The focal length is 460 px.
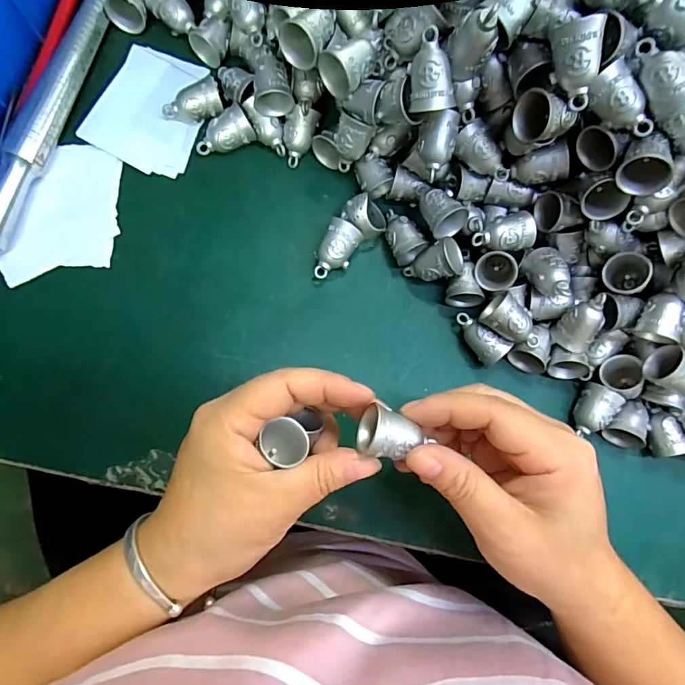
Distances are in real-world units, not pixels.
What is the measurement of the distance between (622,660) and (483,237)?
0.227 m

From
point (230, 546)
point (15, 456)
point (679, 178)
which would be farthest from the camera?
point (15, 456)

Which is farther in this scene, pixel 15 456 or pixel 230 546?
pixel 15 456

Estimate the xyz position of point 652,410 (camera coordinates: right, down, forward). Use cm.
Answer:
(20.5, 4.5, 30.2)

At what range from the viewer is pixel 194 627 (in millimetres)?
195

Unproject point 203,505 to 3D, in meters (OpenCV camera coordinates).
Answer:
(-0.058, 0.068, 0.192)

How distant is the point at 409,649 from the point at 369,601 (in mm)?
29

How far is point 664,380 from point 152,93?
0.369 meters

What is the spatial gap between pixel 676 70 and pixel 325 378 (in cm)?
22.0

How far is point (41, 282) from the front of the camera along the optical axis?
28.2 cm

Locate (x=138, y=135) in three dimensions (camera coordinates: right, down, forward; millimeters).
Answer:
(-135, -136, 301)

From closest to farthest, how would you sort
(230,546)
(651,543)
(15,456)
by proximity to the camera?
(230,546)
(15,456)
(651,543)

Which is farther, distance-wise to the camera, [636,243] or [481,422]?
[636,243]

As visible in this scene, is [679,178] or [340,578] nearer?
[679,178]

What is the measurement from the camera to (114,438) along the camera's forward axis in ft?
0.898

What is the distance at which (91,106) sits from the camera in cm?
29.8

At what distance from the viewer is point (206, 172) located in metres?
0.304

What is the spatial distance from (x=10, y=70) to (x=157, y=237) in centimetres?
13.0

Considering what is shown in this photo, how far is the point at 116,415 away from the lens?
0.909ft

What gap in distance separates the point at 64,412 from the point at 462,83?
0.297 m

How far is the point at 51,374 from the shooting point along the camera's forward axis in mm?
276

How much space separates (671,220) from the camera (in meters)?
0.259

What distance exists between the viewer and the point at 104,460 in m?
0.270
